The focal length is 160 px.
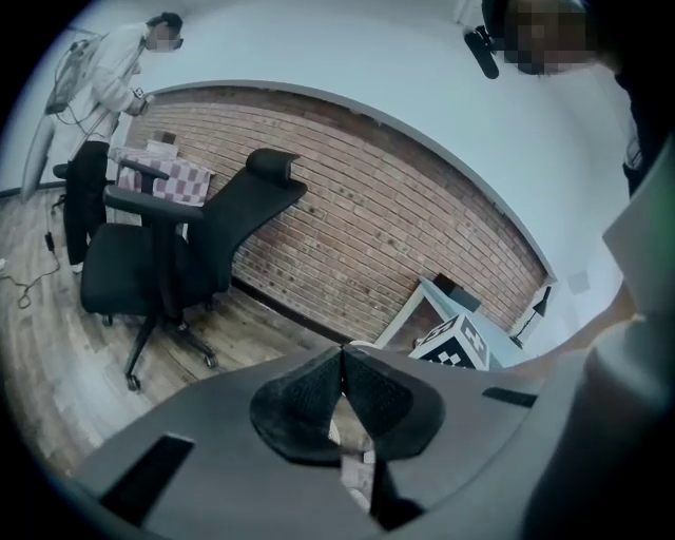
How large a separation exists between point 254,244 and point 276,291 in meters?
0.369

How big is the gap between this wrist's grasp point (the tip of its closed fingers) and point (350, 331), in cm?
111.3

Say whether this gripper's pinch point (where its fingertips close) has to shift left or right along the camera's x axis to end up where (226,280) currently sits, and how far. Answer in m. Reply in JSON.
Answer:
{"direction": "left", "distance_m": 0.473}

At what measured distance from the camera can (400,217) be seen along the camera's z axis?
2.866 ft

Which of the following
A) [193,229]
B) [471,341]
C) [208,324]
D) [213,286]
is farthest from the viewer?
[208,324]

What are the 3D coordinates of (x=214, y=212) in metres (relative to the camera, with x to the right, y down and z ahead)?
(-0.599, -0.264, 0.637)

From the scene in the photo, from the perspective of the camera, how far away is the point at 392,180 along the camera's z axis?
81.9 cm

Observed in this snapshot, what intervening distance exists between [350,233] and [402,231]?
30.7 cm

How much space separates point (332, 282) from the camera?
103.3 centimetres

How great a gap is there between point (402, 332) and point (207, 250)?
1300 millimetres

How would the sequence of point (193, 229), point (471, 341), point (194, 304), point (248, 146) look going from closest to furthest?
point (471, 341) < point (194, 304) < point (193, 229) < point (248, 146)

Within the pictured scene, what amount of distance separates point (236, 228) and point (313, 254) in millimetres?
495

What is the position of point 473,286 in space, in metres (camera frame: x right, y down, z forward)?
(0.950, 0.137, 0.934)

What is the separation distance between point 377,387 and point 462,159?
3.418 feet

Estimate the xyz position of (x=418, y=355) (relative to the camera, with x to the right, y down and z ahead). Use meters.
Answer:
(0.084, 0.095, 0.147)

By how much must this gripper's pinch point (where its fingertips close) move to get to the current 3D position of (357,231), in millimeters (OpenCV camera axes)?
(99, -263, 814)

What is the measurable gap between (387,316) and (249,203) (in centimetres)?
106.8

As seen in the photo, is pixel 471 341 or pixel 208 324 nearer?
pixel 471 341

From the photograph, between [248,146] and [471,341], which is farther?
[248,146]

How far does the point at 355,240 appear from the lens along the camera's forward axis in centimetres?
94.1

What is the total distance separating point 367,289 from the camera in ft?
3.352

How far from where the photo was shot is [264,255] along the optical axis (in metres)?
1.033

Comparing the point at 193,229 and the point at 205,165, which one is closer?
the point at 193,229

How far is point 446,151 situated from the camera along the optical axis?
627 millimetres

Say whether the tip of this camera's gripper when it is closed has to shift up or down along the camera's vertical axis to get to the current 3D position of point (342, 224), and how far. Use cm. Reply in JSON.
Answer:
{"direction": "up", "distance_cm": 30.7}

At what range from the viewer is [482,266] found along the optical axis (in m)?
0.887

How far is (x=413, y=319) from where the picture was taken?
105.8 cm
